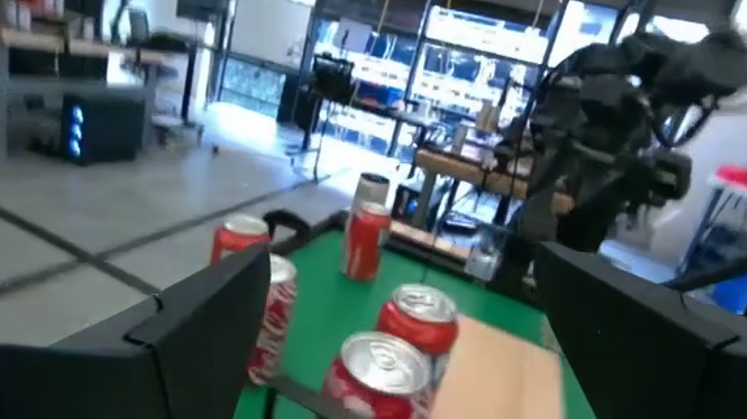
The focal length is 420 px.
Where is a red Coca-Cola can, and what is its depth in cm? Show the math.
Pixel: (379, 371)
Edge pixels: (327, 371), (429, 379)
Size in pixels = √((429 - 327)² + (379 - 371)²) = 102 px
True size ≈ 6.0 cm
Depth = focal length × true size / size in pixels = 420 × 6.0 / 102 = 24.7 cm
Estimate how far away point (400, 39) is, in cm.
407.3
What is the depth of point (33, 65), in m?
2.951
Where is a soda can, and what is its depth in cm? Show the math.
Pixel: (263, 366)
Edge pixels: (261, 384), (287, 260)
Size in pixels = √((287 - 261)² + (384 - 260)²) = 127 px
True size ≈ 12.8 cm
Depth = focal length × true size / size in pixels = 420 × 12.8 / 127 = 42.3 cm
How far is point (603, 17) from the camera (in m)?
3.527
